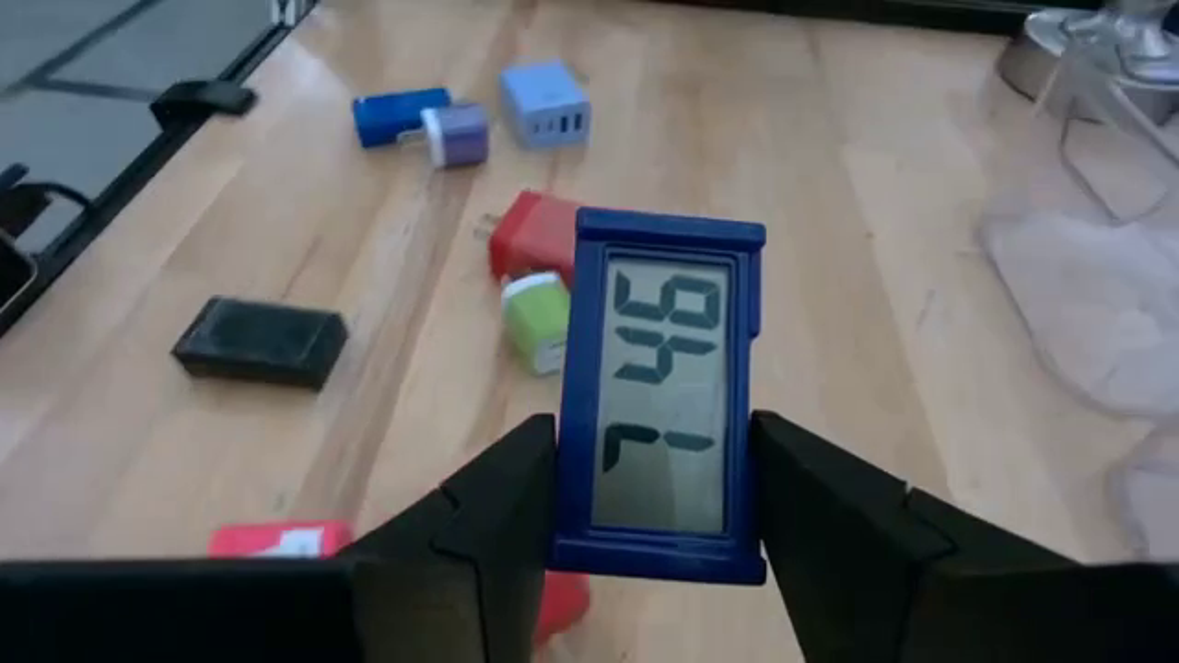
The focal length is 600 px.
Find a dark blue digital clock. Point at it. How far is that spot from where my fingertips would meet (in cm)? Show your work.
Where the fingertips would meet: at (651, 434), depth ≈ 10.9 cm
Dark blue digital clock: at (658, 391), depth ≈ 10.1 cm
Forward = object depth - fingertip depth = 10.1 - 10.9 = -0.8 cm
Right of the fingertips ≈ 0.0 cm
Down from the fingertips ≈ -0.9 cm
Distance = √(forward² + right² + down²) = √((-0.8)² + 0.0² + (-0.9)²) = 1.2 cm
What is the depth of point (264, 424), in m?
0.245
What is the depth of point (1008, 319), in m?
0.307
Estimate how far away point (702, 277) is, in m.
0.105
